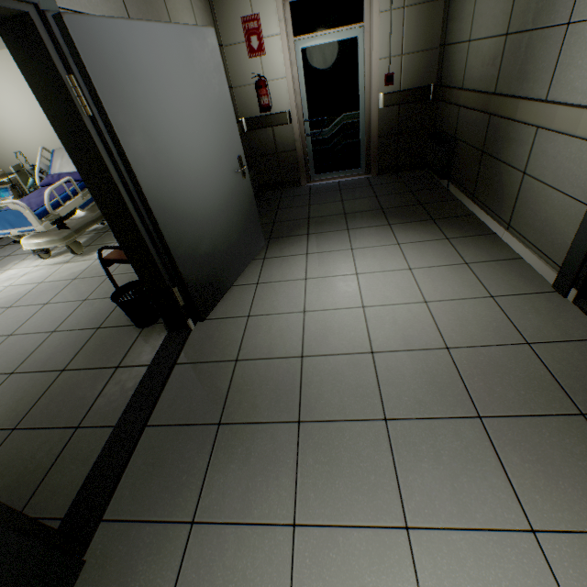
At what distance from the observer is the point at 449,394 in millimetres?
1738

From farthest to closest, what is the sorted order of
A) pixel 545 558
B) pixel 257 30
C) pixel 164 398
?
pixel 257 30 → pixel 164 398 → pixel 545 558

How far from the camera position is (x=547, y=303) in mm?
2186

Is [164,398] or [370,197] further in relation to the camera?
[370,197]

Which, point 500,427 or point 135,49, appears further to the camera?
point 135,49

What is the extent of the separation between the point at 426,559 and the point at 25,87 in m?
7.36

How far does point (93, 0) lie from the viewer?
69.7 inches

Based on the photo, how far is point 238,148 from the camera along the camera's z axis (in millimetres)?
2930

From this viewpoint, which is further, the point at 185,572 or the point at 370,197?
the point at 370,197

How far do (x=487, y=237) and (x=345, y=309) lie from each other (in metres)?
1.80

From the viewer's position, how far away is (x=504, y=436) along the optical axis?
1515 millimetres

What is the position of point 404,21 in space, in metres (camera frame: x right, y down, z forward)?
(1.50, -3.65, 3.94)

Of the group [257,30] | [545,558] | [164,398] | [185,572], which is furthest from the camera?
[257,30]

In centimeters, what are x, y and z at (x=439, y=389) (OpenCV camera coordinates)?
(89, 58, 178)

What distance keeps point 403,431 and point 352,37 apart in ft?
16.7

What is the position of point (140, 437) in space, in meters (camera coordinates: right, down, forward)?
(-0.95, 0.90, 1.83)

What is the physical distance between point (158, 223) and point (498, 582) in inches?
99.3

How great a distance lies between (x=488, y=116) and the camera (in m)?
3.04

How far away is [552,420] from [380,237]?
2291 mm

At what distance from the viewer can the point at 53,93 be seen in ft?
5.08

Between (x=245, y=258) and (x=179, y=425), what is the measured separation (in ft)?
5.99

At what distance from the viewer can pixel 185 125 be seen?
2.22 meters

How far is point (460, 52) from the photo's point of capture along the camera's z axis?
11.5 feet
